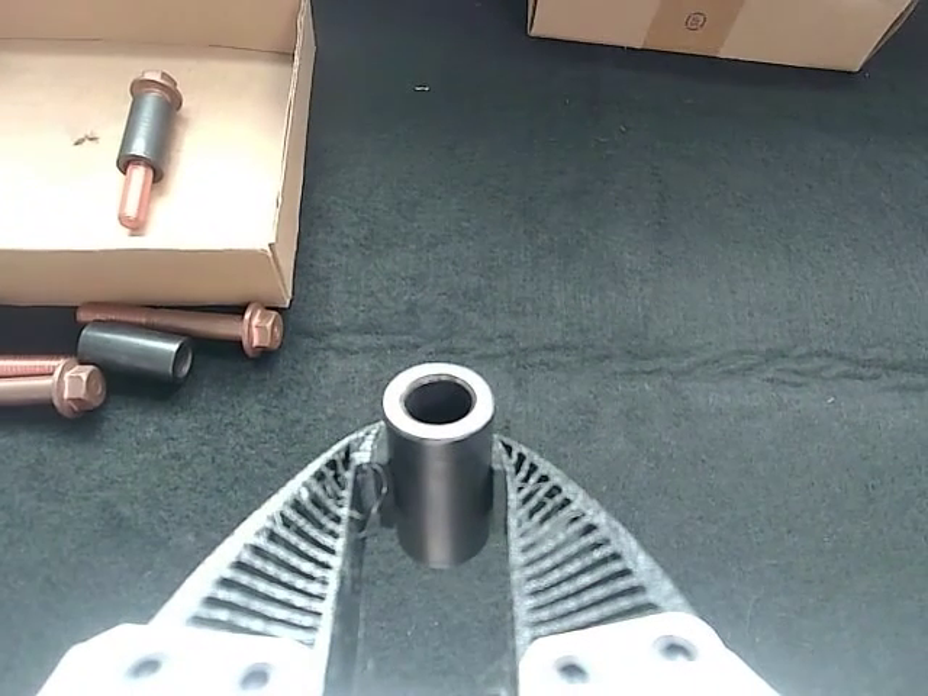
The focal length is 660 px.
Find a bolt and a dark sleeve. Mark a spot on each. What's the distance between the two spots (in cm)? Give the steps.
Bolt: pixel (181, 321), depth ≈ 25.2 cm
Dark sleeve: pixel (437, 464), depth ≈ 11.1 cm
Gap in the image plane ≈ 10.6 cm
Depth gap = 25.2 - 11.1 = 14.1 cm
Total distance = √(gap in the image plane² + depth gap²) = √(10.6² + 14.1²) = 17.6 cm
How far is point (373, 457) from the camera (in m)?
0.118
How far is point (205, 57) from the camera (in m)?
0.324
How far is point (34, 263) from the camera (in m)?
0.228
